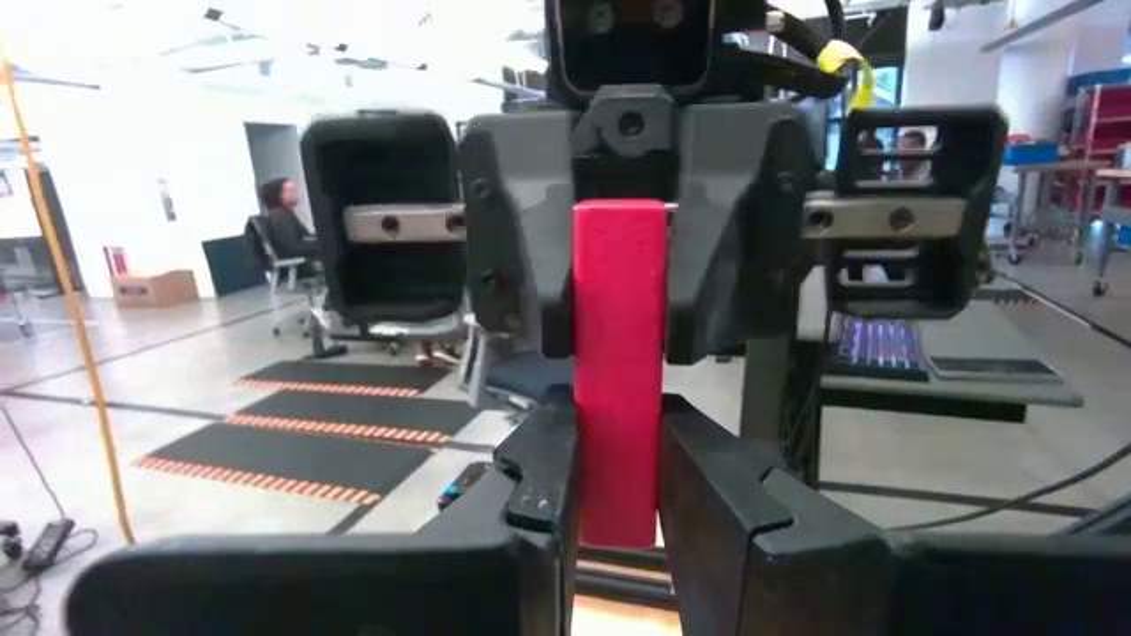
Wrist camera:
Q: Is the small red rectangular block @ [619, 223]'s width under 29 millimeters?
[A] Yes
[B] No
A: [A]
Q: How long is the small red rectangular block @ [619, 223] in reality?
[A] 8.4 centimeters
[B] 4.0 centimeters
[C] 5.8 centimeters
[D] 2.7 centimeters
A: [C]
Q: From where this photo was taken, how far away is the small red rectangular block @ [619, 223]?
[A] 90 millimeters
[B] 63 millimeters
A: [A]
